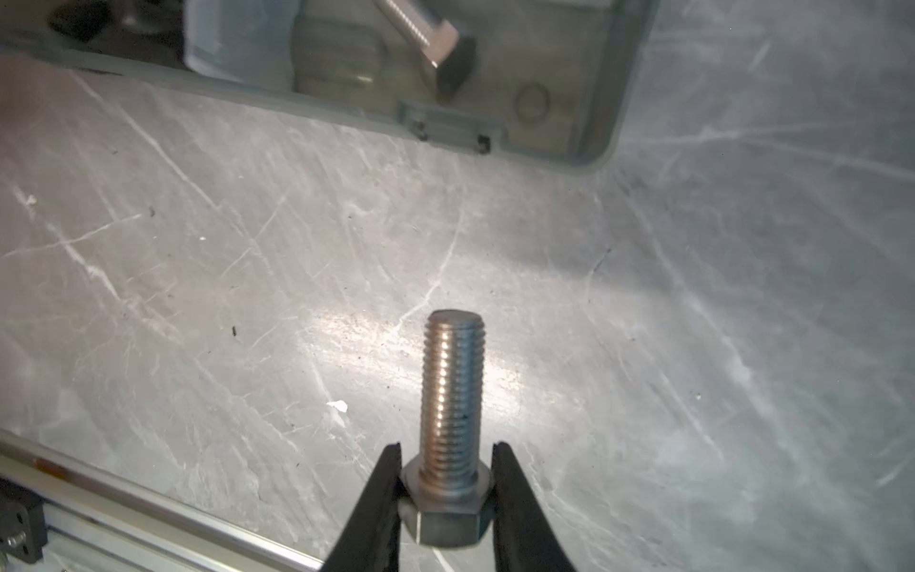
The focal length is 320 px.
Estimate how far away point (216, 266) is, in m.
0.199
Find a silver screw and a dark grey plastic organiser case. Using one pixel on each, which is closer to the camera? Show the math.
Silver screw: at (452, 362), depth ≈ 7.4 cm
Dark grey plastic organiser case: at (538, 104), depth ≈ 14.5 cm
Comparison: 7.4 < 14.5
Closer: silver screw
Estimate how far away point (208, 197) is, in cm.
19.0
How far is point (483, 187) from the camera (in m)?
0.159
